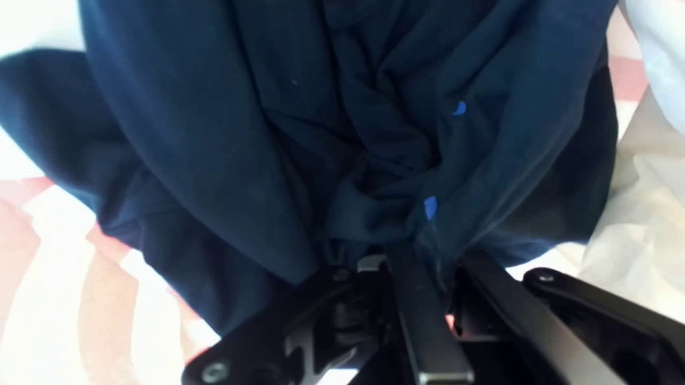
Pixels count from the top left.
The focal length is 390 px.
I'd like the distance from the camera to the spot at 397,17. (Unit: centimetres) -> 14.2 cm
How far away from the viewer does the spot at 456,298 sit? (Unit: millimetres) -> 140 mm
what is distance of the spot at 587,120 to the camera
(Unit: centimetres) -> 16.1 cm
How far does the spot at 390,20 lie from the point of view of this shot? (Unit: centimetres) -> 14.1 cm
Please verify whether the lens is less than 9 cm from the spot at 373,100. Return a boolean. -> false
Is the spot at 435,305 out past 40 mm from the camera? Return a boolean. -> true
